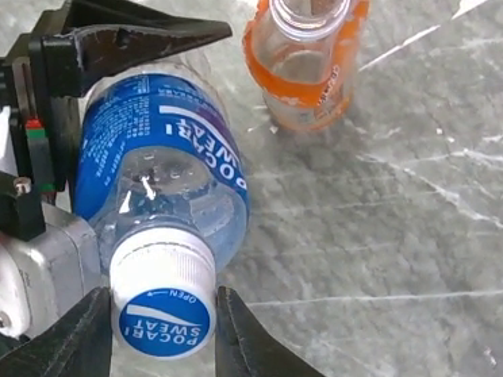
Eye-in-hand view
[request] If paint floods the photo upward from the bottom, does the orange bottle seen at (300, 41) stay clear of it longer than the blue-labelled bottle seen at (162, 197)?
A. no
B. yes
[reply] B.
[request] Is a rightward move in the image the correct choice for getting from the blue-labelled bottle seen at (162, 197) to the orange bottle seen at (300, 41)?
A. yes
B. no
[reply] A.
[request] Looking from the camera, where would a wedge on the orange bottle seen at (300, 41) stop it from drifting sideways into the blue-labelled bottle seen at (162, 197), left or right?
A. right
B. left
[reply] B.
